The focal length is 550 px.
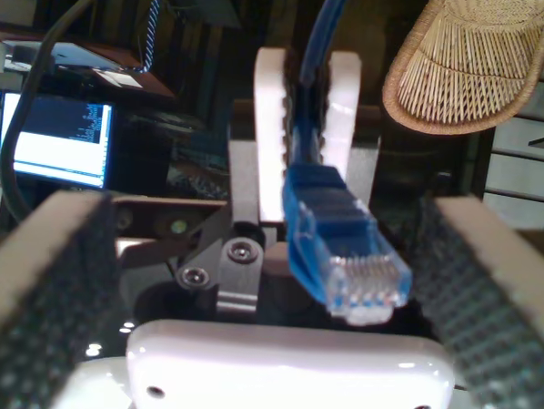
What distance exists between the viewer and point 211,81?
2.298 m

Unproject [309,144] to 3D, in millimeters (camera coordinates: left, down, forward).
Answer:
(-8, -13, 119)

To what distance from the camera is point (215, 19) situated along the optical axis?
2.056 metres

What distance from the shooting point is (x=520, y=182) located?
88.60 inches

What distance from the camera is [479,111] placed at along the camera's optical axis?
6.154 feet

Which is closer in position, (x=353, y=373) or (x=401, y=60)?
(x=353, y=373)

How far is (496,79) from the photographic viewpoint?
72.53 inches

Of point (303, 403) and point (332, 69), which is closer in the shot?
point (303, 403)

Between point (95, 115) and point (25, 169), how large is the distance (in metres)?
0.348

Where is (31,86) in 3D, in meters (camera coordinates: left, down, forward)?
(0.118, -0.058, 0.276)

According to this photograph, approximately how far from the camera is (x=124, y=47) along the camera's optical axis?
1.618m

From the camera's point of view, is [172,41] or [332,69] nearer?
[332,69]

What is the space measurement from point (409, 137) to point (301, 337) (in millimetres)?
2510

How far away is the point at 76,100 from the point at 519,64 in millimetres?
1523

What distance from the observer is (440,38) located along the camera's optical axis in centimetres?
179.4

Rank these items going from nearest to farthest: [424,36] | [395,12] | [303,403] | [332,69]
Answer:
1. [303,403]
2. [332,69]
3. [424,36]
4. [395,12]

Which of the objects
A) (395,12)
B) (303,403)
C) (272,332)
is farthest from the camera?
(395,12)

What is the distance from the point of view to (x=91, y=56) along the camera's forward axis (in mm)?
1681

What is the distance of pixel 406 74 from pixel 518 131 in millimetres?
698

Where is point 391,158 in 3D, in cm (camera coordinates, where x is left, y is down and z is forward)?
(-54.4, -21.1, 251.6)

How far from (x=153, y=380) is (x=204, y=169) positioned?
256.7 centimetres

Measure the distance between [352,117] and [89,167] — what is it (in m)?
2.025

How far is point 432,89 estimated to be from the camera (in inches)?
72.97
